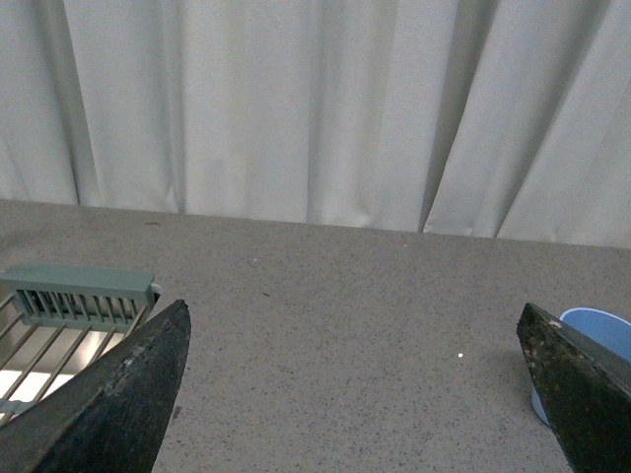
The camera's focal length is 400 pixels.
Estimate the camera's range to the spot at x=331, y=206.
The camera's distance to the spot at x=331, y=206 comes out to 650 millimeters.

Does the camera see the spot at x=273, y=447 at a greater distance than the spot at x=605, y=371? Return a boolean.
True

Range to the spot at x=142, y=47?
The spot at x=142, y=47 lies at roughly 536 millimeters from the camera.

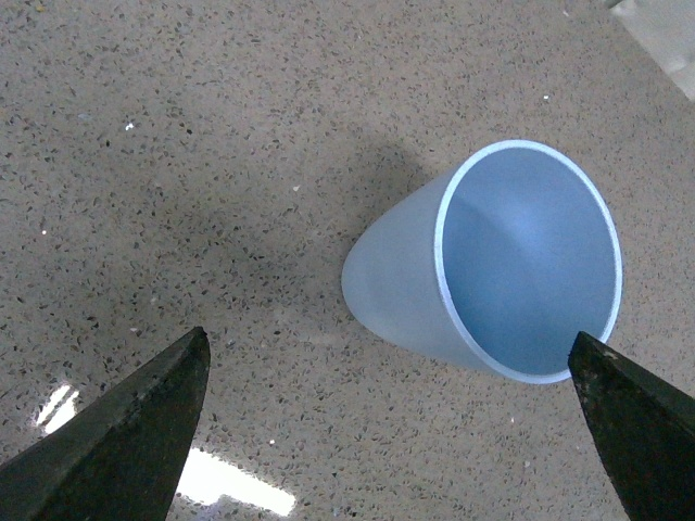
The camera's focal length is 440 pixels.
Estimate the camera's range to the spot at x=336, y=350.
The camera's distance to the spot at x=336, y=350 comes out to 215 millimeters.

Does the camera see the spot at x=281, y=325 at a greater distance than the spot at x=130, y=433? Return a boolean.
True

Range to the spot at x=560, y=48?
The spot at x=560, y=48 lies at roughly 316 millimeters from the camera.

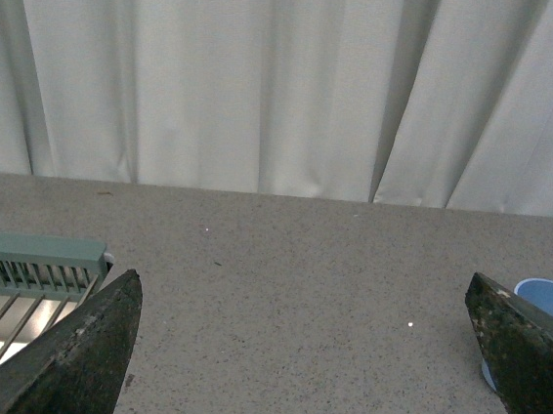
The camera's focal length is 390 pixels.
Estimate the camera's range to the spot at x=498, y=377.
The camera's distance to the spot at x=498, y=377 comes out to 88 millimeters.

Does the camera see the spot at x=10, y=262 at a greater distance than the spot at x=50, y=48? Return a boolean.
False

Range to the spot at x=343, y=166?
The spot at x=343, y=166 lies at roughly 623 millimeters from the camera.

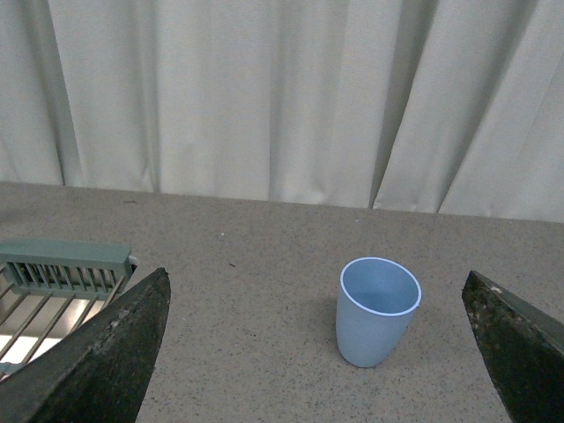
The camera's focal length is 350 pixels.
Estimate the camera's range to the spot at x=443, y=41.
The camera's distance to the spot at x=443, y=41 comes out to 490 millimeters.

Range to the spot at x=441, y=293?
The spot at x=441, y=293 lies at roughly 486 millimeters from the camera.

